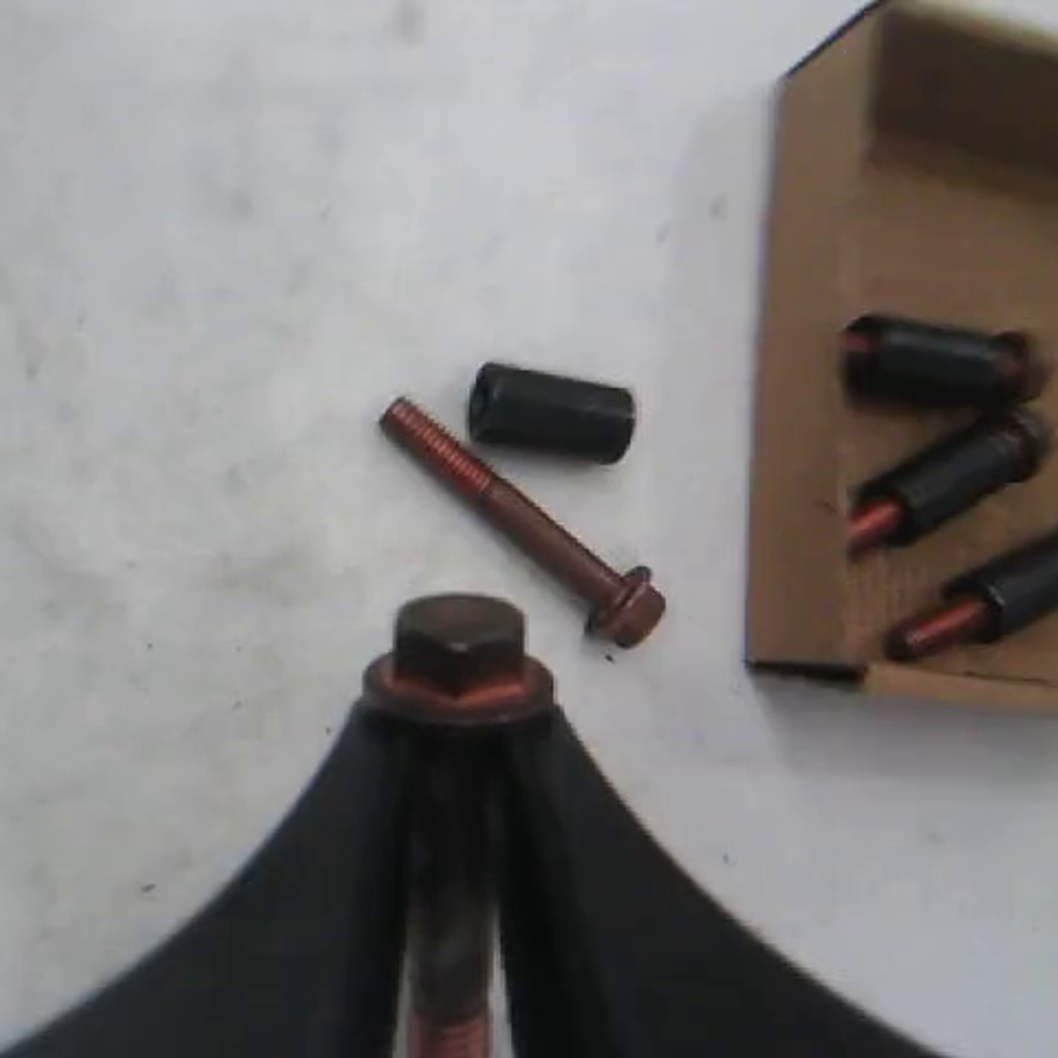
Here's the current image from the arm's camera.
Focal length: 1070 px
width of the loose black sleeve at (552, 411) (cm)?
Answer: 1.7 cm.
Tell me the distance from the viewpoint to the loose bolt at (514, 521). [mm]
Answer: 230 mm.
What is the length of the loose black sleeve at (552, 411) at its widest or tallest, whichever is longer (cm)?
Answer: 3.7 cm.
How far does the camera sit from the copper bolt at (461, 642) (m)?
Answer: 0.102 m.
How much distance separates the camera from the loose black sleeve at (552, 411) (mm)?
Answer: 229 mm.
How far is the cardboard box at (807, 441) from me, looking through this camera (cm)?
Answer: 23.8 cm.
